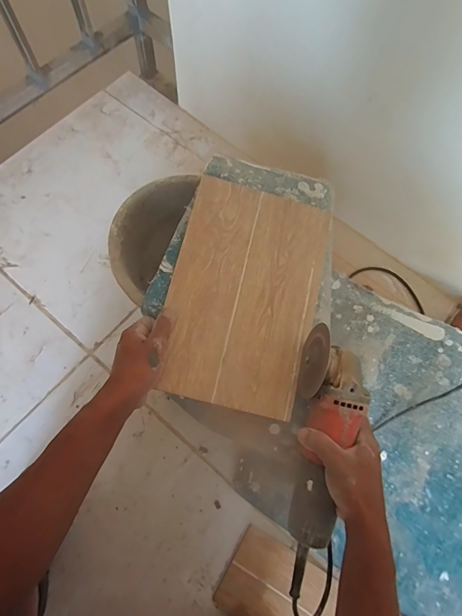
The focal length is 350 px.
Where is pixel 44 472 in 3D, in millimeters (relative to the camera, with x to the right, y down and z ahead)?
(-197, 173, 364)

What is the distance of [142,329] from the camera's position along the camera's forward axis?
0.473 m

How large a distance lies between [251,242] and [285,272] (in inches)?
2.66

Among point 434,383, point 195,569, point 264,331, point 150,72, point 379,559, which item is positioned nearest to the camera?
point 379,559

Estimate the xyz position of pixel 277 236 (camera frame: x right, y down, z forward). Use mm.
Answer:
(72, -110, 554)

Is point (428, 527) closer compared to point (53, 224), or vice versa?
point (428, 527)

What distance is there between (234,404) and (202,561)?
12.32 inches

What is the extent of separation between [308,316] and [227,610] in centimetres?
48.4

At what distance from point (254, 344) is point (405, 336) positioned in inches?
14.36

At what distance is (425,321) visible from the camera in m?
0.697

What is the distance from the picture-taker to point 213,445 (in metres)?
0.638

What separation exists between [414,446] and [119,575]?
21.61 inches

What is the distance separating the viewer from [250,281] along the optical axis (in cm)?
52.4

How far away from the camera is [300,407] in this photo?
0.520 meters

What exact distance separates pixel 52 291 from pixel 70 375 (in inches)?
7.46

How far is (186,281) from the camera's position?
0.510 m

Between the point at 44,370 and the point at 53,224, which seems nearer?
the point at 44,370

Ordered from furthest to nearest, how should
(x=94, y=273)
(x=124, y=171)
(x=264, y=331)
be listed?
(x=124, y=171) > (x=94, y=273) > (x=264, y=331)

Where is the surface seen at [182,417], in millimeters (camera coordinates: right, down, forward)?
(-90, 206, 656)

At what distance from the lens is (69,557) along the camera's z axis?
0.573 meters

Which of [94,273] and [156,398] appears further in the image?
[94,273]

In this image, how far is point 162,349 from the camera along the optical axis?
45.0 centimetres

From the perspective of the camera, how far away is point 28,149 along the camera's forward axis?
875 millimetres
